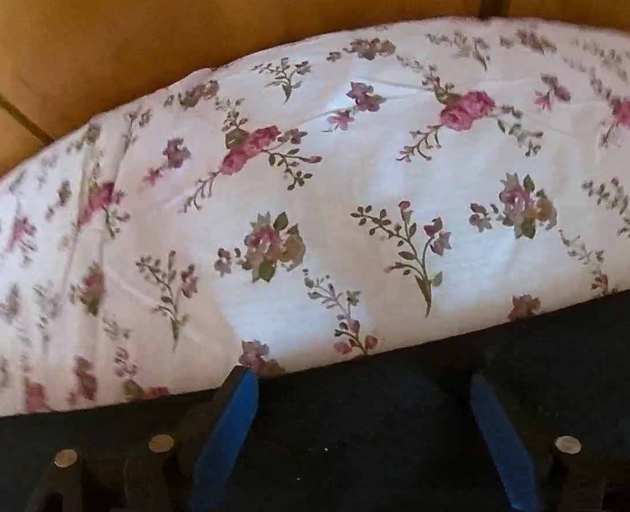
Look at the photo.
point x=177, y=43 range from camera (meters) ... 0.21
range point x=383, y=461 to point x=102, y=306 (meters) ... 0.18
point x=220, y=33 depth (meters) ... 0.22
